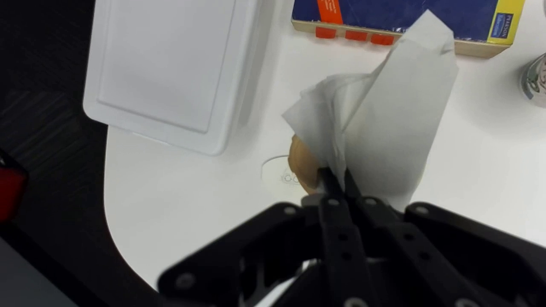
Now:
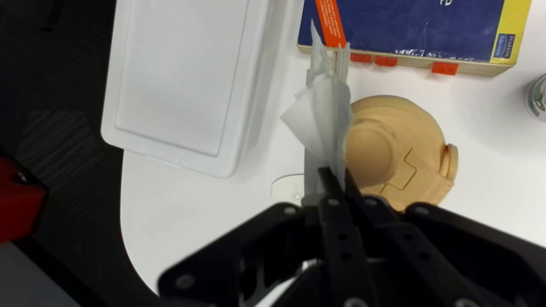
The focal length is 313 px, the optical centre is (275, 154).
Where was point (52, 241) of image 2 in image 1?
[32, 226]
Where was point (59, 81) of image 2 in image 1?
[39, 60]
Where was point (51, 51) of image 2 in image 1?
[30, 28]
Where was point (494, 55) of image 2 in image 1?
[491, 35]
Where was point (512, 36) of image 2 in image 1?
[510, 15]
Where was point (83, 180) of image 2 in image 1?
[65, 163]
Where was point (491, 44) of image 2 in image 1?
[489, 23]
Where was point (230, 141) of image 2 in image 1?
[220, 118]
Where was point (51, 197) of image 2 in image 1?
[32, 181]
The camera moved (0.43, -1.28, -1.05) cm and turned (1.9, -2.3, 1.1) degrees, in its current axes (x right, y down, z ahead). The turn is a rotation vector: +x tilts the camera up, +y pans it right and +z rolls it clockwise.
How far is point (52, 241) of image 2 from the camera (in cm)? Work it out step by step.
Match in image 1: (32, 226)
Lens distortion: small
Corrected for the turn = (32, 226) rotated by (-1.9, 2.3, -1.1) degrees = (51, 239)
Shift in y = 239 − 241 = -2 px, too small to triangulate
Estimated depth ≈ 176.8 cm
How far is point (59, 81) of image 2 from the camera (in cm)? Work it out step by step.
Match in image 1: (39, 60)
Lens distortion: small
Corrected for the turn = (39, 60) rotated by (-1.9, 2.3, -1.1) degrees = (59, 78)
Shift in y = 78 − 81 = -3 px, too small to triangulate
Estimated depth ≈ 161.7 cm
